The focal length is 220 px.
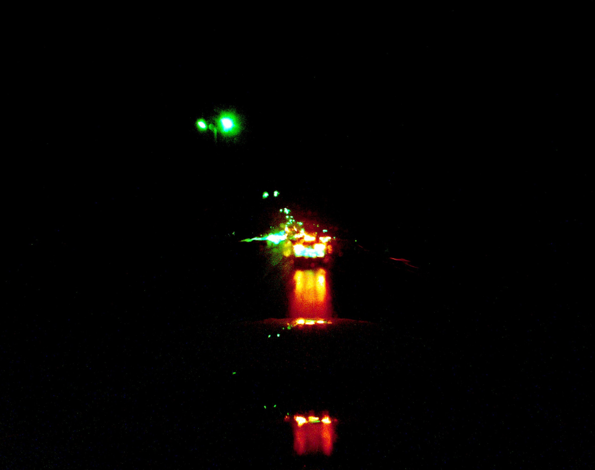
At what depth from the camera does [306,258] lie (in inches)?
456

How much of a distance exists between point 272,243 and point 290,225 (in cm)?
3708

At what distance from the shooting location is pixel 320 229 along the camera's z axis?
74084 mm

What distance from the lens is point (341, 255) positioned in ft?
53.2

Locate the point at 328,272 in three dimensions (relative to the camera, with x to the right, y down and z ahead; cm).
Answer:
(111, 156, 906)

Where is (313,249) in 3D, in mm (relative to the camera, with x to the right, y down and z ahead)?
(632, 788, 11593)

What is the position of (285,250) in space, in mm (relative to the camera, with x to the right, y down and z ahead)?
(-5733, 5714, 77079)

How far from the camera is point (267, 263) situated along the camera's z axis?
40.7 feet

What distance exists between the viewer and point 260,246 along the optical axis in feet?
100

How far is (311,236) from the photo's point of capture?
11928 millimetres

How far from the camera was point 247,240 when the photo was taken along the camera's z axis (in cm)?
2621

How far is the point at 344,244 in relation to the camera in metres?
30.9

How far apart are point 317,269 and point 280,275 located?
11.2ft

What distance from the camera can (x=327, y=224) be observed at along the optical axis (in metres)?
73.9
